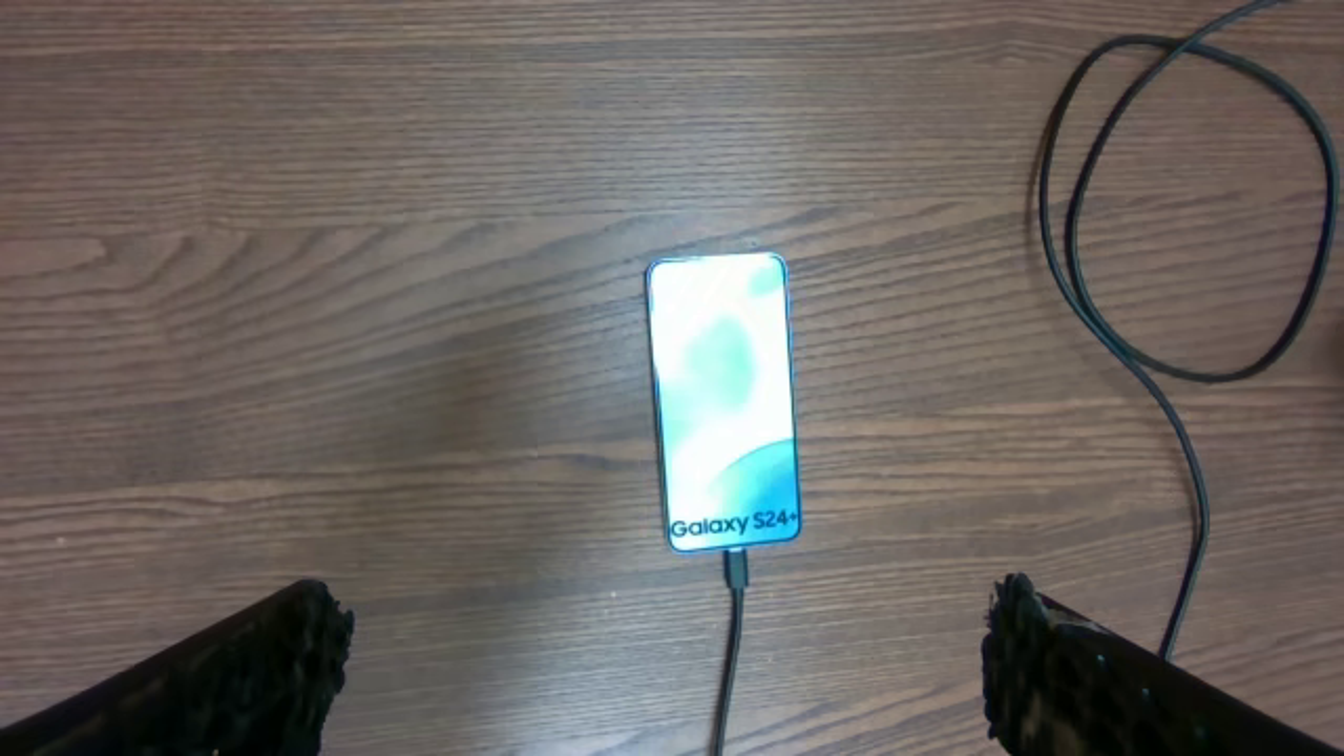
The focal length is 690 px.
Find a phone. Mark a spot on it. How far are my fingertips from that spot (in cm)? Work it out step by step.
Where the fingertips would meet: at (666, 621), depth ≈ 9.5 cm
Phone: at (721, 339), depth ≈ 36.7 cm
Forward = object depth - fingertip depth = 36.7 - 9.5 = 27.2 cm
Right of the fingertips ≈ 2.6 cm
Down from the fingertips ≈ -5.5 cm
Straight-line distance = sqrt(forward^2 + right^2 + down^2) = sqrt(27.2^2 + 2.6^2 + (-5.5)^2) = 27.9 cm
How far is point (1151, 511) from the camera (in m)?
0.420
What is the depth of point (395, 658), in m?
0.360
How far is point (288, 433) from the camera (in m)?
0.346
